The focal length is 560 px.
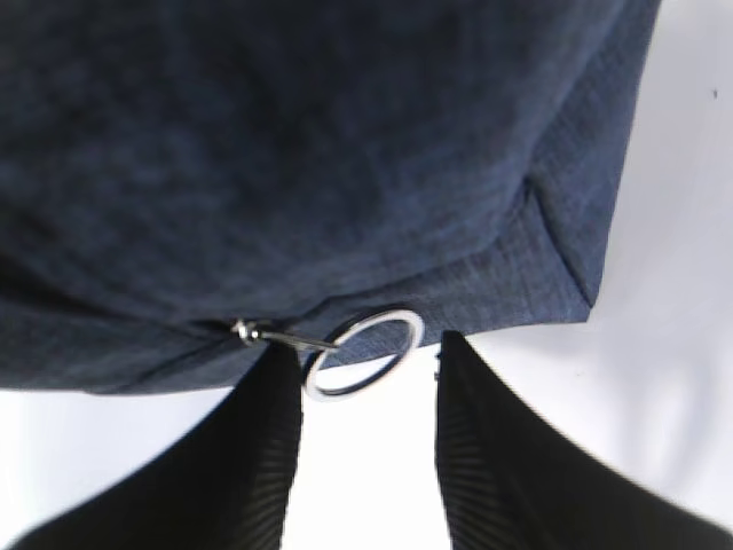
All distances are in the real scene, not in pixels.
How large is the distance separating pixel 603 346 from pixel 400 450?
7.1 centimetres

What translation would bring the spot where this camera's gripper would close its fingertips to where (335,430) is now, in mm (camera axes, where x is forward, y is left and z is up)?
(71, 10, -35)

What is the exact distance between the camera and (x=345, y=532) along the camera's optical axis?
184 mm

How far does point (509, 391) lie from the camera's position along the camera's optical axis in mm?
94

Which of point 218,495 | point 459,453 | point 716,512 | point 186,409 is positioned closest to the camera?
point 218,495

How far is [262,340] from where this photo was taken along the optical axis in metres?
0.109

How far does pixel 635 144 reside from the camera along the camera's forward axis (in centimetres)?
17.0

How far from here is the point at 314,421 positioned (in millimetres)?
196

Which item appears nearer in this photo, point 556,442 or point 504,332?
point 556,442

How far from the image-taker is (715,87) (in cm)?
16.5

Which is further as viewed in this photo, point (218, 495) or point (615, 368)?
point (615, 368)

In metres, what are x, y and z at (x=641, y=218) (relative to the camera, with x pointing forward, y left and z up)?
(0.166, -0.080, 0.011)

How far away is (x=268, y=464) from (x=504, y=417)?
0.121 ft

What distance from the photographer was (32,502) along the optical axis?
240 millimetres

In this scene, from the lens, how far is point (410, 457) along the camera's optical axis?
18.0 centimetres

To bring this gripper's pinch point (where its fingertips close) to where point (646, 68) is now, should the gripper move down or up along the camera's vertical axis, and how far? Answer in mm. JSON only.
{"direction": "up", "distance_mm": 82}

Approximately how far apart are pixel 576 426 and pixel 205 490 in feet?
0.415

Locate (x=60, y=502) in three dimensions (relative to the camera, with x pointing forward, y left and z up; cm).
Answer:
(23.4, 12.8, -10.3)

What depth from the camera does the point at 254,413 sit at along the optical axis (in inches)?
3.44

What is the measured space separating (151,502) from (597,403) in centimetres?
13.4

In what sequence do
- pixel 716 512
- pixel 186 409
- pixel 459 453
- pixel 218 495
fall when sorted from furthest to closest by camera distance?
pixel 186 409 > pixel 716 512 > pixel 459 453 > pixel 218 495

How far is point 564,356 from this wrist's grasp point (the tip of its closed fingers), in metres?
0.076

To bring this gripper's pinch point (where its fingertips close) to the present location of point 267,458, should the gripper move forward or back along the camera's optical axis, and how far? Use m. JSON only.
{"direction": "back", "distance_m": 0.034}

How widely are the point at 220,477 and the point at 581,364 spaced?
0.410ft

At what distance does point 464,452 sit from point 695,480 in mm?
96

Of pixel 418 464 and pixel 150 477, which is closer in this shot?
pixel 150 477

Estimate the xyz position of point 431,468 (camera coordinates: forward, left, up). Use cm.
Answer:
(17.8, -2.0, -6.7)
